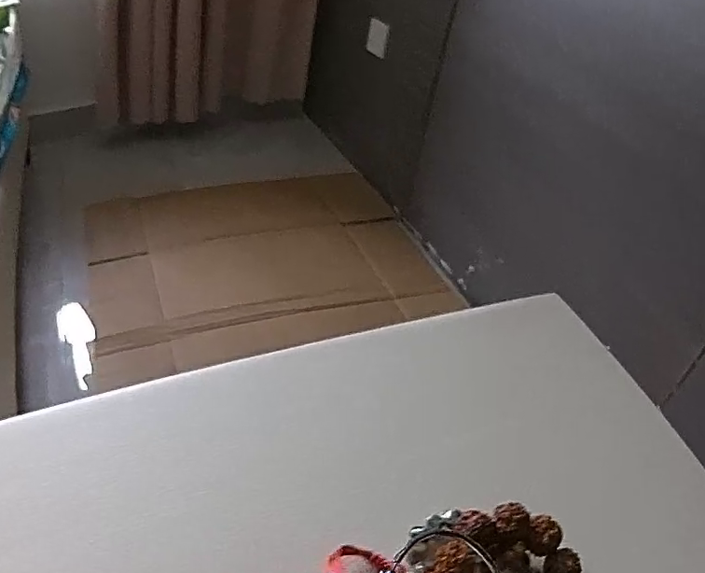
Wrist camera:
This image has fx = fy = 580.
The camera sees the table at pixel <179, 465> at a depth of 247mm.
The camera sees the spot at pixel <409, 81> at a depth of 1194mm.
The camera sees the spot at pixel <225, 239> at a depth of 1172mm.
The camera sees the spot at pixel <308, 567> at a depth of 216mm.
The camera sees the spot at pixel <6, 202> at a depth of 857mm.
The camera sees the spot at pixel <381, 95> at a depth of 1307mm.
